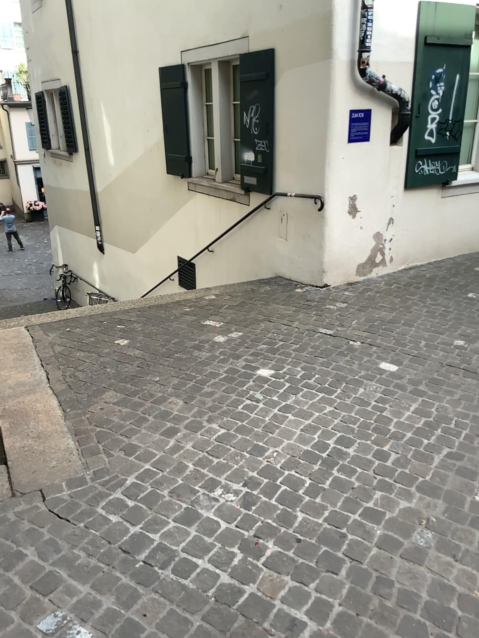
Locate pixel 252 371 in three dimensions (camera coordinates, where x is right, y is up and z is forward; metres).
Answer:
(0.09, -0.39, 3.45)

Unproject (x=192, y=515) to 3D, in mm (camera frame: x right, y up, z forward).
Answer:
(-190, -835, 2166)

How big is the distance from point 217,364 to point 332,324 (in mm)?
1088

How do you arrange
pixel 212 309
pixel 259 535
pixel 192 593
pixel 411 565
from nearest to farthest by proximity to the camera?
pixel 192 593
pixel 411 565
pixel 259 535
pixel 212 309

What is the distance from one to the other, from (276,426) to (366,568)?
1.00 metres

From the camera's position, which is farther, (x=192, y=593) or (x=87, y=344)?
(x=87, y=344)

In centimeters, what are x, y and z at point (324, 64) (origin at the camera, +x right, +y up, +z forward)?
(77, 221, 474)

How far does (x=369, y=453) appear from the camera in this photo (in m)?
2.60

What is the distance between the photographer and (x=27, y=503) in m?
2.26

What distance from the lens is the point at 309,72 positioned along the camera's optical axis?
4.93m

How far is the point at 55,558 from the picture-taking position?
196 centimetres

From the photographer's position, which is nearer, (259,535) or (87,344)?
(259,535)

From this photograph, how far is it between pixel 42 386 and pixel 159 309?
4.98 feet

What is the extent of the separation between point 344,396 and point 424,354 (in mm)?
866

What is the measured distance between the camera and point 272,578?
187 cm

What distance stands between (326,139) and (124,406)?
309cm

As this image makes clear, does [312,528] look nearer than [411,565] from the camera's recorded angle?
No

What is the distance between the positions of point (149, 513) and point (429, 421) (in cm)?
158

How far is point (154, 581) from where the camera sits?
1860 millimetres

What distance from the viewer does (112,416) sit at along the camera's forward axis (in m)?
2.96

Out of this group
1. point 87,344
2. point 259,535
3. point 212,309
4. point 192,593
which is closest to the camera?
point 192,593

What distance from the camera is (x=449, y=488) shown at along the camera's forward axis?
2.35m

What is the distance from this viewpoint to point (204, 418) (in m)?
2.92
